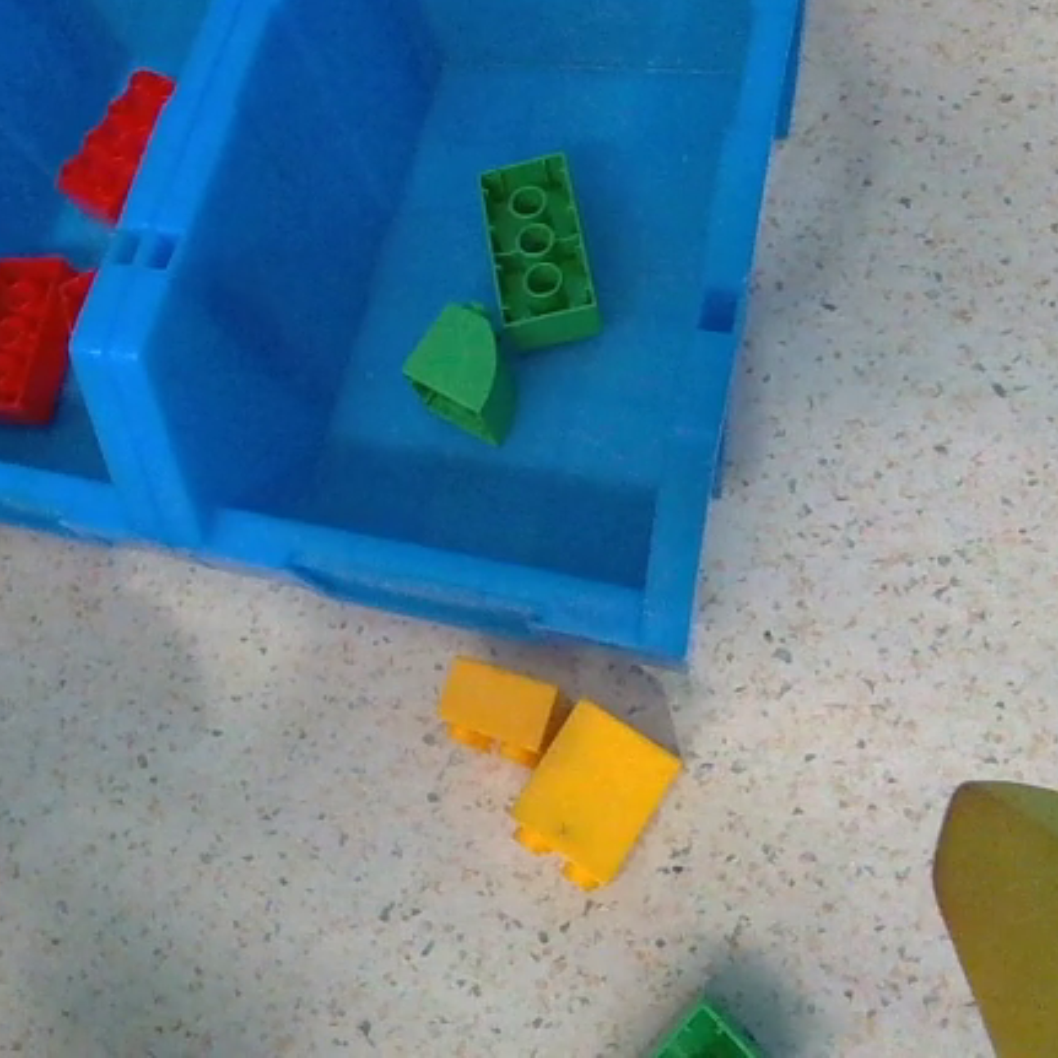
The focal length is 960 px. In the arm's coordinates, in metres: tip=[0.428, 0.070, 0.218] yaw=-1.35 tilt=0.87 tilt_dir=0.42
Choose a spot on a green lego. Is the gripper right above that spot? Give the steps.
Green lego: at (548, 308)
Spot straight below the gripper: (608, 856)
Offset right in the image ~ -0.010 m
Offset up in the image ~ 0.171 m
Image right, in the arm's axes = (cos(yaw), sin(yaw)) = (cos(-1.35), sin(-1.35)) = (0.219, -0.976)
Image up, in the arm's axes = (-sin(yaw), cos(yaw)) = (0.976, 0.219)
Move = offset right * image right + offset up * image up = -0.010 * (0.219, -0.976) + 0.171 * (0.976, 0.219) = (0.165, 0.047) m
Goal = tip + move = (0.428, 0.070) + (0.165, 0.047) = (0.593, 0.117) m
Length of the move = sqrt(0.165**2 + 0.047**2) = 0.172 m
Lined up (within 0.02 m)? 0.172 >= 0.02, so no
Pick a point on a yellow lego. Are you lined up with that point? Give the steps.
Yellow lego: at (585, 806)
Spot straight below the gripper: (608, 856)
Offset right in the image ~ -0.005 m
Offset up in the image ~ 0.012 m
Image right, in the arm's axes = (cos(yaw), sin(yaw)) = (cos(-1.35), sin(-1.35)) = (0.219, -0.976)
Image up, in the arm's axes = (-sin(yaw), cos(yaw)) = (0.976, 0.219)
Move = offset right * image right + offset up * image up = -0.005 * (0.219, -0.976) + 0.012 * (0.976, 0.219) = (0.011, 0.008) m
Goal = tip + move = (0.428, 0.070) + (0.011, 0.008) = (0.439, 0.078) m
Length of the move = sqrt(0.011**2 + 0.008**2) = 0.014 m
Lined up (within 0.02 m)? 0.014 < 0.02, so yes
